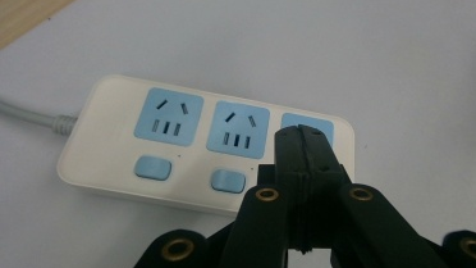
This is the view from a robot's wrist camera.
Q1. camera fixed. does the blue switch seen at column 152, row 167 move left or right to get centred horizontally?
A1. Right.

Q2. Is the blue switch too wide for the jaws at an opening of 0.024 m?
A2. No.

